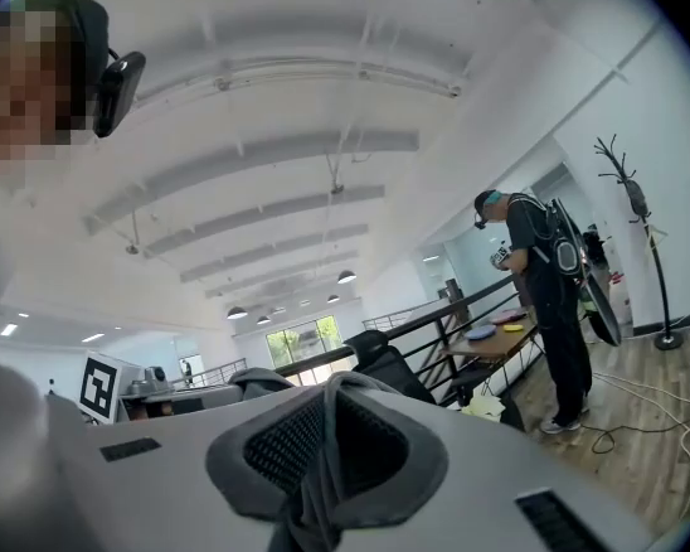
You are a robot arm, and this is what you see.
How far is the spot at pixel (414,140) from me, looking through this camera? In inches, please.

About 115.9 inches from the camera.

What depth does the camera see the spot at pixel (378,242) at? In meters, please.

Its depth is about 5.668 meters.

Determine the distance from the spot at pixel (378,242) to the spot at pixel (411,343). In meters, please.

About 4.365 meters, straight-line.

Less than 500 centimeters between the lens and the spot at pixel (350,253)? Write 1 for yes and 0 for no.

0

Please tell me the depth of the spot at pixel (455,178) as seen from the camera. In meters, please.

Around 2.608 meters.

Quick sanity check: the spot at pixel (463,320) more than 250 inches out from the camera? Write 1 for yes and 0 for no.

0

